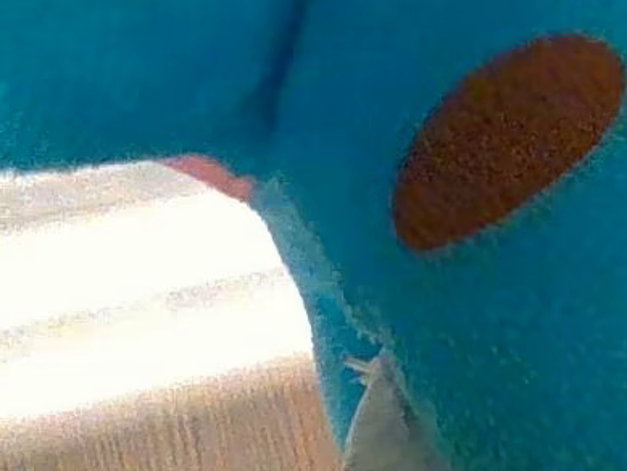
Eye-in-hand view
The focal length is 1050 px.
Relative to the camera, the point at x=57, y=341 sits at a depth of 34.5 centimetres.
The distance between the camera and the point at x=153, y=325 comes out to 35.4 centimetres.
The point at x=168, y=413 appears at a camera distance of 41.6 centimetres.
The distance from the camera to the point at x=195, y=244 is 35.4 centimetres.
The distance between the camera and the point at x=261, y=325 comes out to 36.6 centimetres.
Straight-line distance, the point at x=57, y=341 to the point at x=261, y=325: 6.6 centimetres.
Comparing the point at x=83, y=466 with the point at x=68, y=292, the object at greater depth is the point at x=83, y=466.
